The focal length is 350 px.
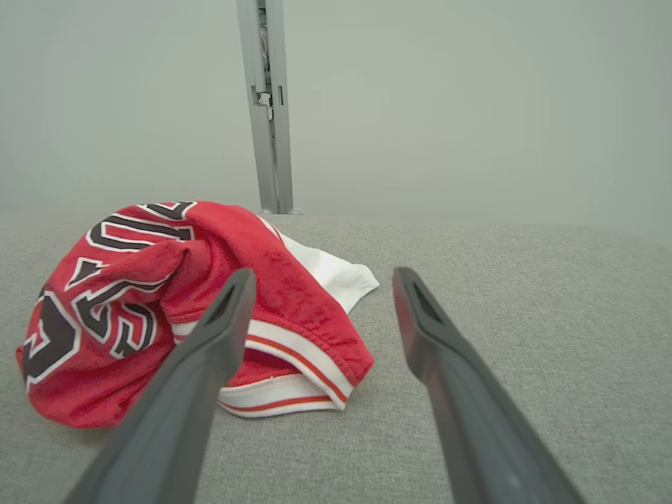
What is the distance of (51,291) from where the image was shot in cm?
17.3

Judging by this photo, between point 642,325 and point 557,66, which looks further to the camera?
point 557,66

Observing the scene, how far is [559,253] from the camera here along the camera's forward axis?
0.393 meters

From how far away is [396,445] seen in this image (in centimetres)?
19.9

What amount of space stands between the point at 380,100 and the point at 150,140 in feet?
1.666

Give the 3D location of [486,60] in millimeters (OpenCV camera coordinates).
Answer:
(272, -346, 634)

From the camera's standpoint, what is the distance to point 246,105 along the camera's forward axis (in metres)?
0.692

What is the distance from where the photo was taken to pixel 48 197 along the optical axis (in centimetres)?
82.6

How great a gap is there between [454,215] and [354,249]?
478 mm

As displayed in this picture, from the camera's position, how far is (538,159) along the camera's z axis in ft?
2.351

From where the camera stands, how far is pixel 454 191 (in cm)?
76.1

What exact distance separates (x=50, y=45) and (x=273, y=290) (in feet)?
2.748

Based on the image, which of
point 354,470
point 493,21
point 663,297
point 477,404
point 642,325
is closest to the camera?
point 477,404

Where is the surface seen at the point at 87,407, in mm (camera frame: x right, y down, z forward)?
(-137, 86, 178)

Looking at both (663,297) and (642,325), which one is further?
(663,297)

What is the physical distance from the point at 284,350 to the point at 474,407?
0.523ft

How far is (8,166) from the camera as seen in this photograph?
78.8cm

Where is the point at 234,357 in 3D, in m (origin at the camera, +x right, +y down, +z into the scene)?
(-0.026, 0.027, 0.086)

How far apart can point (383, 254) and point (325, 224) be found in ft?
0.335

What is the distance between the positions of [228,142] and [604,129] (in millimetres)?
749

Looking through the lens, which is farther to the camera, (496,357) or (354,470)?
(496,357)

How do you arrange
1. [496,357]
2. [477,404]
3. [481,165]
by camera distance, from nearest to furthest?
1. [477,404]
2. [496,357]
3. [481,165]

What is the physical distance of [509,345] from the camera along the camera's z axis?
26.6cm
